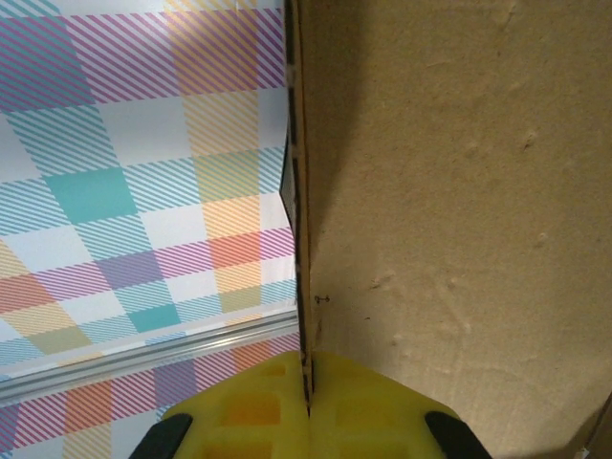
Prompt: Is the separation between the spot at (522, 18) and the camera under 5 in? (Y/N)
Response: Y.

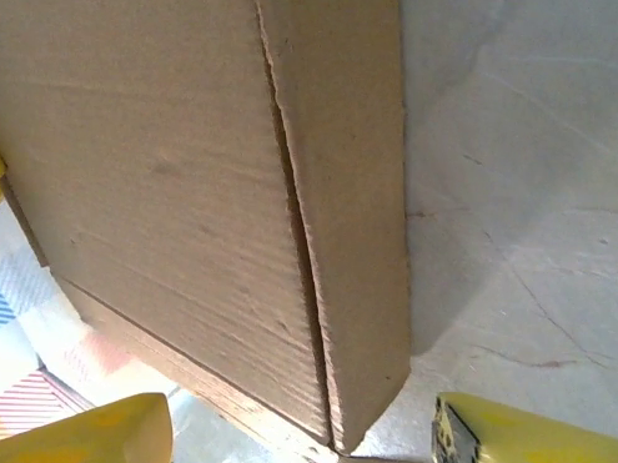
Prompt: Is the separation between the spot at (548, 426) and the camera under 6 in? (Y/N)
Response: Y.

